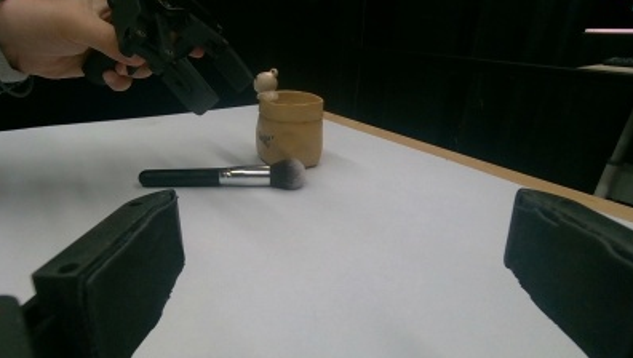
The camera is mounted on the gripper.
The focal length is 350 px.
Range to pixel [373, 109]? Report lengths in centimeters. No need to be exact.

151 cm

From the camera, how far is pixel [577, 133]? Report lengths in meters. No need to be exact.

1.59 m

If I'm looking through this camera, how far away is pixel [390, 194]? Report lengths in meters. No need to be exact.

0.36 m

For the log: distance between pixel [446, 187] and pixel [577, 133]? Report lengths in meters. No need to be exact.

1.62 m

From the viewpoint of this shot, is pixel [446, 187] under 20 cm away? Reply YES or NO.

NO

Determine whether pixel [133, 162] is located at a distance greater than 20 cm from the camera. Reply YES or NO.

YES

